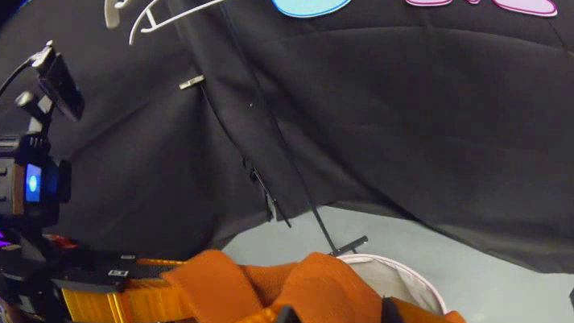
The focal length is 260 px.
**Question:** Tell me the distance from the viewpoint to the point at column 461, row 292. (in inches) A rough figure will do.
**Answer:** 30 in

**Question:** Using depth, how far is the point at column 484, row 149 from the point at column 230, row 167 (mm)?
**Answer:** 1100 mm

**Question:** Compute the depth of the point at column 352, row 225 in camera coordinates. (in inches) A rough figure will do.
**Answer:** 50 in

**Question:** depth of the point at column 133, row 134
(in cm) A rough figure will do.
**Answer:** 101 cm

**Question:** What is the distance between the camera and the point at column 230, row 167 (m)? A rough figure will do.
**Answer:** 1.28 m

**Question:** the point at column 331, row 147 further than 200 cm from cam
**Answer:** no

